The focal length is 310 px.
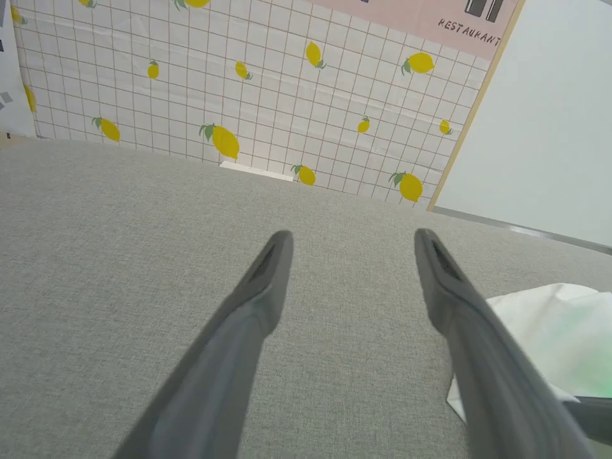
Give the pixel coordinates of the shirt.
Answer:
(567, 331)

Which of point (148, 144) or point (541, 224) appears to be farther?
point (541, 224)

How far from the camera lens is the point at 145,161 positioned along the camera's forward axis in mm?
450

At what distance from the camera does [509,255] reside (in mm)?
418

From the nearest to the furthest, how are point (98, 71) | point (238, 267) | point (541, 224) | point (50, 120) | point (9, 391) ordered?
1. point (9, 391)
2. point (238, 267)
3. point (98, 71)
4. point (50, 120)
5. point (541, 224)

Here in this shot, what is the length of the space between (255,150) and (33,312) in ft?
2.70

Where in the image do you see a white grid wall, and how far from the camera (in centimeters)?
[254,83], 88.6 centimeters

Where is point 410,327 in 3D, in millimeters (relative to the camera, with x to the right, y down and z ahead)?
(90, 86, 269)

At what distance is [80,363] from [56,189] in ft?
0.75

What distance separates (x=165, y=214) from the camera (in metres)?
0.35

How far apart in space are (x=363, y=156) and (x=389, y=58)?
28.2 cm

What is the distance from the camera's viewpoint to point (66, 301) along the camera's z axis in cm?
24.2

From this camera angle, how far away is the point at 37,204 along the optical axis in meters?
0.33

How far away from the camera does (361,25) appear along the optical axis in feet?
2.54

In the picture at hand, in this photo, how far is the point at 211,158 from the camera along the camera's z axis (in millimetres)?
1021

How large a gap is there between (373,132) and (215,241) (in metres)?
0.73

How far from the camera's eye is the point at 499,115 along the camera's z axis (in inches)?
39.94

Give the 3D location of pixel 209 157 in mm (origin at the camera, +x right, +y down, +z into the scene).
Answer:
(-302, -228, 1017)

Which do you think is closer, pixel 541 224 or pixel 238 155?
pixel 238 155
